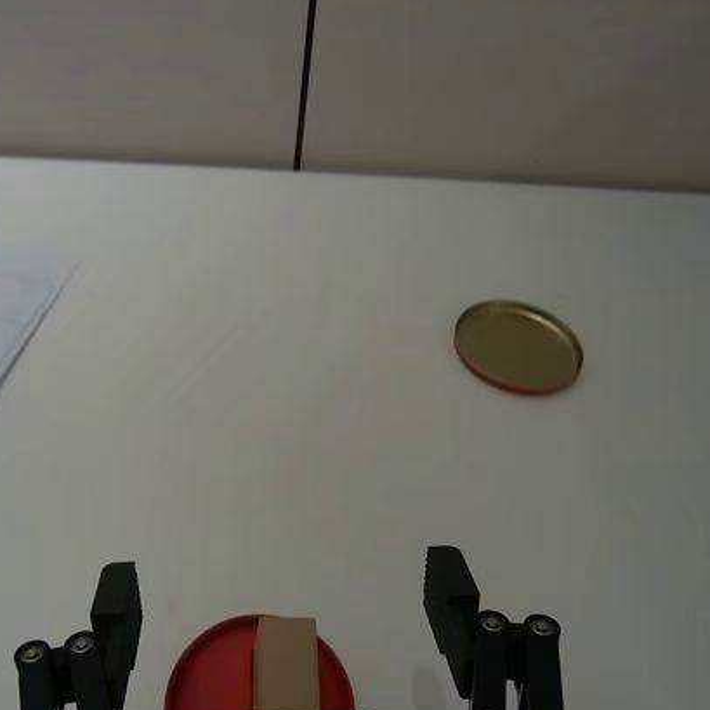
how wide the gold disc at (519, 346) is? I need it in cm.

6.6 centimetres

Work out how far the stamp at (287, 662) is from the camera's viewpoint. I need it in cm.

23.3 centimetres

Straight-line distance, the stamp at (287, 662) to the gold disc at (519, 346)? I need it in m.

0.214 metres

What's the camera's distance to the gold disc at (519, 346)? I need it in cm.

35.9 centimetres

